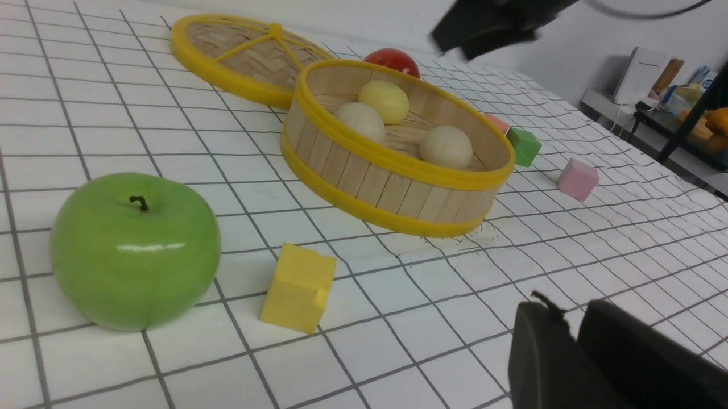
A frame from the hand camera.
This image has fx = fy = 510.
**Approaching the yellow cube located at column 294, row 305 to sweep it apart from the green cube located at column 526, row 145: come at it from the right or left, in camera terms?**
right

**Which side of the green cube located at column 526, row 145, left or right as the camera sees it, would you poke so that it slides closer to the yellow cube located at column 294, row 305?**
right

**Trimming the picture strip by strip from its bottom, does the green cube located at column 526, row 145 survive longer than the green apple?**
yes

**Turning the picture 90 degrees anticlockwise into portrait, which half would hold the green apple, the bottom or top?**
bottom

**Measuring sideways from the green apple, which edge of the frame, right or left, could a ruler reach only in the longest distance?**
right

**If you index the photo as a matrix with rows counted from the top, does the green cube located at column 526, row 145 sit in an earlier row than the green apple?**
yes

